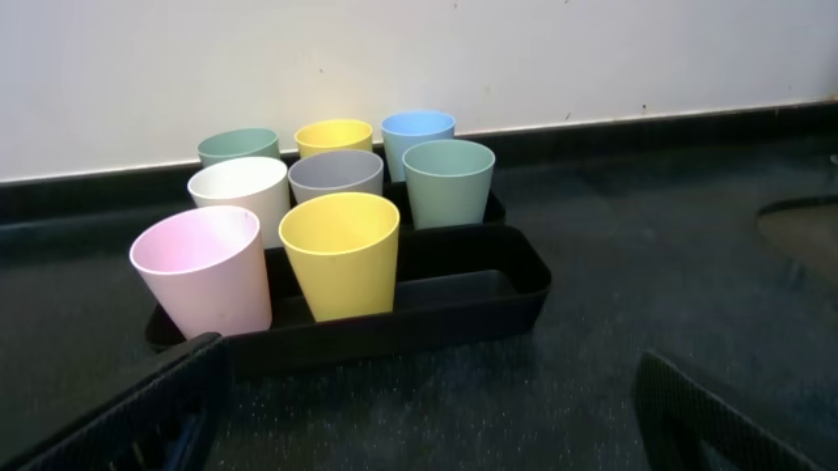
Operator: If a printer prints this photo starting from its bottom edge, which of the pink cup at <197, 254> or the white cup at <242, 182> gets printed first? Return JSON.
Robot: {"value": "the pink cup"}
Operator: If this photo were printed as a transparency, would the white cup at <242, 182> appear on the right or left when viewed face-up? Return JSON.
Robot: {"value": "left"}
Operator: If a strip of tape covers one side edge of the picture far enough to hide the yellow cup at <338, 229> but not the pink cup at <197, 254>, which edge is it on: left or right? Return JSON.
Robot: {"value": "right"}
